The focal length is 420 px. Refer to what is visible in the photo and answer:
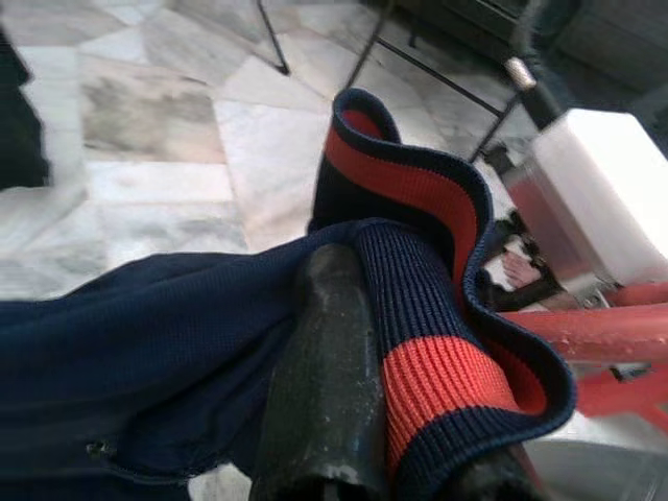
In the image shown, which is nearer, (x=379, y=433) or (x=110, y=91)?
(x=379, y=433)

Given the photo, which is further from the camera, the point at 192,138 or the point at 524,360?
the point at 192,138

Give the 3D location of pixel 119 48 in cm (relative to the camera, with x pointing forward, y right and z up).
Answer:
(108.9, -56.6, 53.6)

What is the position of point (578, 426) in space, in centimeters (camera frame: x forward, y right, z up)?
(87.5, 51.1, -36.5)

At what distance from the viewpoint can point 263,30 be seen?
1.254m

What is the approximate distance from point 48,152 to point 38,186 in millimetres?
92

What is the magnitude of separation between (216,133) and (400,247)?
3.385ft

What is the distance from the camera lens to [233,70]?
3.743ft

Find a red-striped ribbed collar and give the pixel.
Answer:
(416, 209)

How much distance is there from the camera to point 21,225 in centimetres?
80.7

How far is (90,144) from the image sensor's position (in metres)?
0.927

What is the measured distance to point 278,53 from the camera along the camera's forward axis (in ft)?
3.726

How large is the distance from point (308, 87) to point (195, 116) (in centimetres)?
33.1

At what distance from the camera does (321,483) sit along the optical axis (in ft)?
0.213

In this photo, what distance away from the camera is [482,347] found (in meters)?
0.062

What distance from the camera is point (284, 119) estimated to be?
3.586 feet

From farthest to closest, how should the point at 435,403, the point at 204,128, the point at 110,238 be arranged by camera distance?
the point at 204,128
the point at 110,238
the point at 435,403

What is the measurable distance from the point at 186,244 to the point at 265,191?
22.2 centimetres
